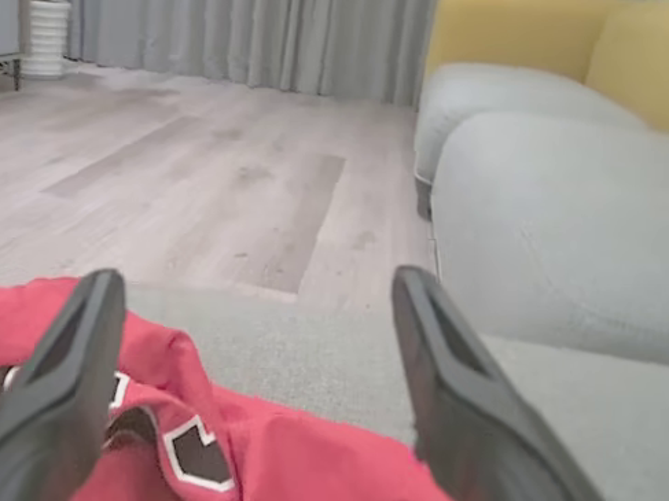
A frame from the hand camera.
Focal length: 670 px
front-most of the surface at (28, 32), the surface at (232, 383) - the surface at (232, 383)
the surface at (250, 131) z-depth - 2.59 m
further back: the surface at (201, 77) or the surface at (368, 493) - the surface at (201, 77)
